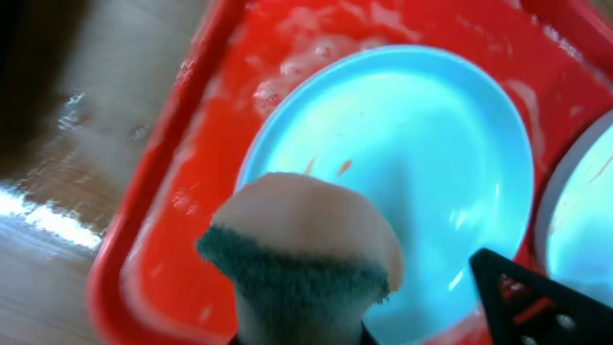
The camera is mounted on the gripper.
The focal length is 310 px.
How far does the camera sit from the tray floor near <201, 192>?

17.2 cm or so.

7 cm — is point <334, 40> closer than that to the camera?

No.

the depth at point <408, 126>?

The camera is 18.8 cm from point <408, 126>.

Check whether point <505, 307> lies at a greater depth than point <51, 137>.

Yes.

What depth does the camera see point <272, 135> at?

Point <272, 135> sits about 17.0 cm away.

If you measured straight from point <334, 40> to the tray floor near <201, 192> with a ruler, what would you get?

Somewhere around 11.1 cm.

